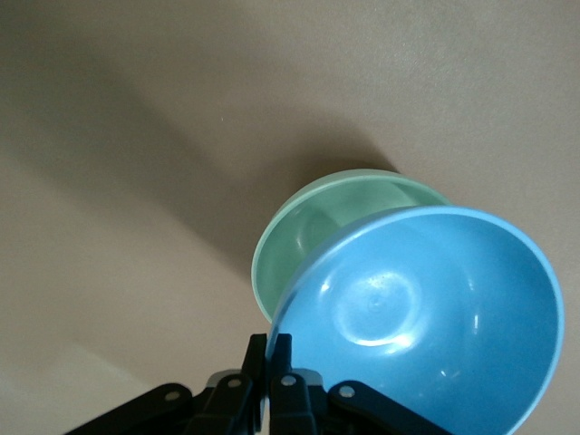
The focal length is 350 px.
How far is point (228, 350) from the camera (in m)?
0.321
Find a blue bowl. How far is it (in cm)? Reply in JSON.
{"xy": [427, 318], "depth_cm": 19.5}
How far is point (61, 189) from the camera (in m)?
0.243
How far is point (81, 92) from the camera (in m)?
0.211
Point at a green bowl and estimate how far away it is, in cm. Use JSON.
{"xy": [303, 240], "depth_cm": 24.1}
